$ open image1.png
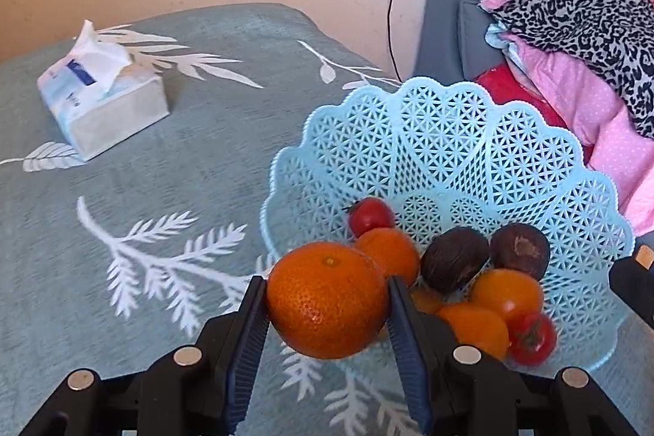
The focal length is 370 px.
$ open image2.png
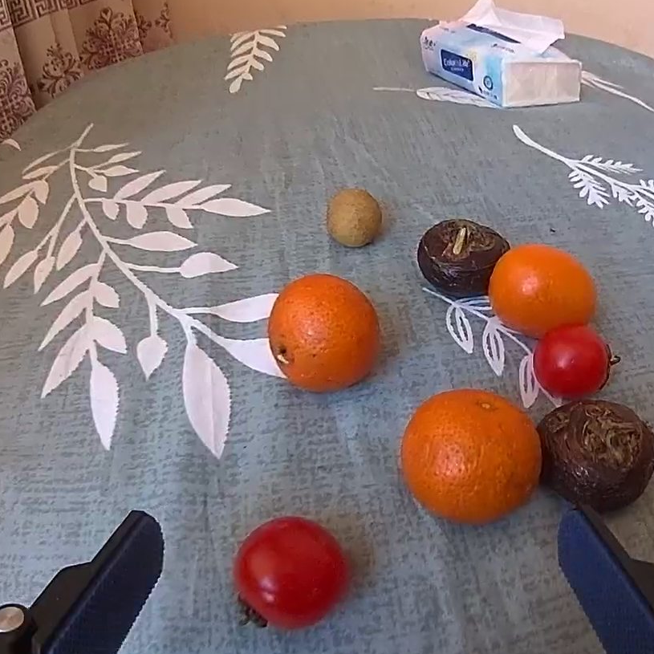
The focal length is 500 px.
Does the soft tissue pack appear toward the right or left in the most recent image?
right

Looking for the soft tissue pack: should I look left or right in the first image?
left

